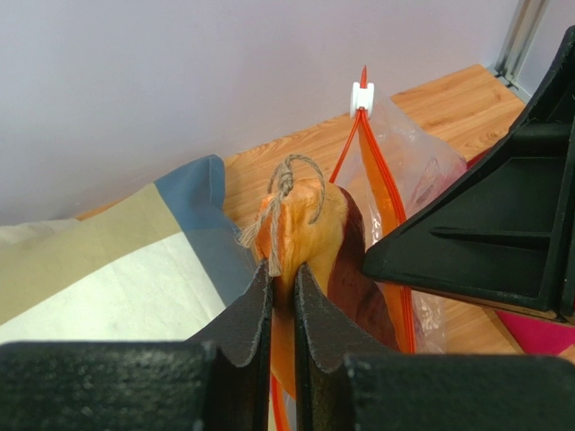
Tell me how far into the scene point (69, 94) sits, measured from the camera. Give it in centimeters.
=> It's about 47.0 cm away.
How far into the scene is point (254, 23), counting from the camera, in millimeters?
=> About 492 mm.
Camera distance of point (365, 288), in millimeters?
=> Roughly 192 mm from the viewpoint.
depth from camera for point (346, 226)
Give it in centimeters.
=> Roughly 16.4 cm.
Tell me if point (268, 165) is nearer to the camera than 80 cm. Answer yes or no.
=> Yes.
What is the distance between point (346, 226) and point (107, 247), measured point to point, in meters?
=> I get 0.307 m.
